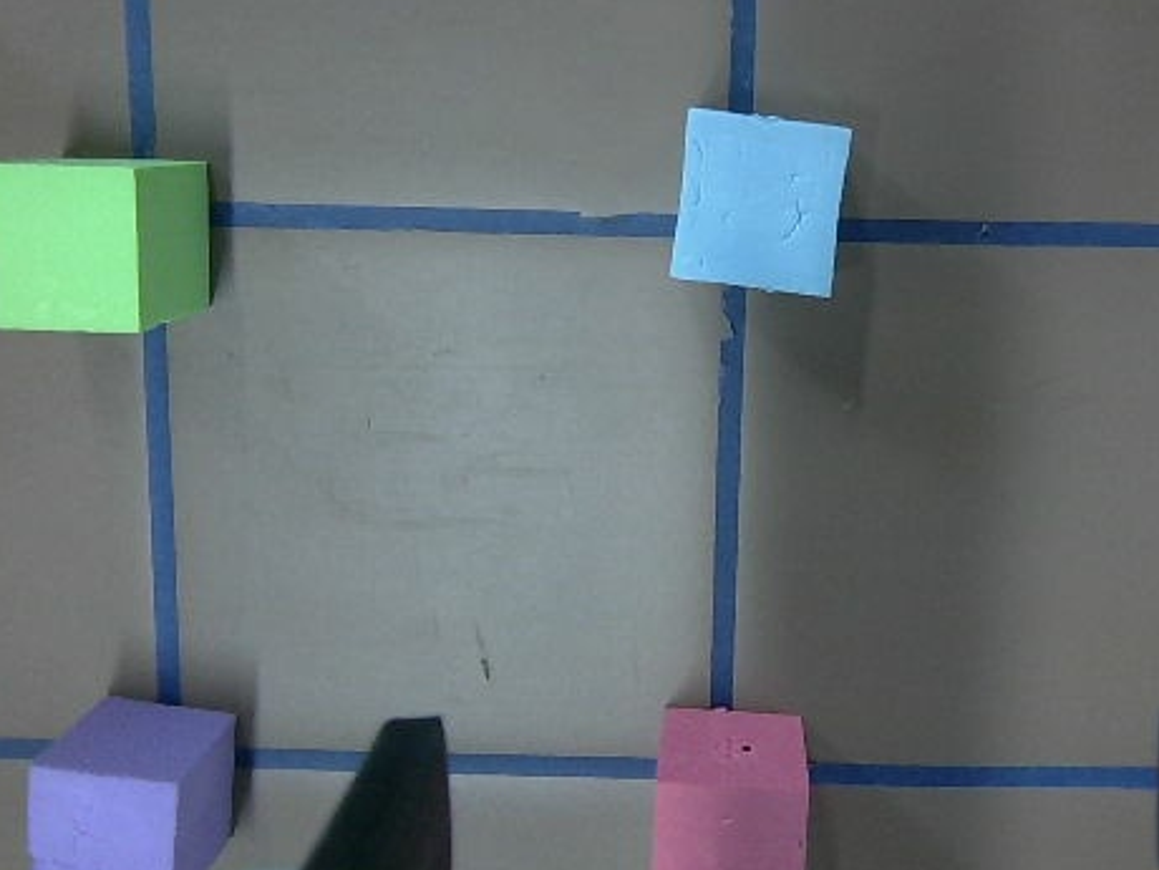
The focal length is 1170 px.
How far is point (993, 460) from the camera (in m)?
0.489
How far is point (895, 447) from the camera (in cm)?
48.8
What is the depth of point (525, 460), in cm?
49.1
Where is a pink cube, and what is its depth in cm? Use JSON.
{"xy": [731, 808], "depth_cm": 44.8}
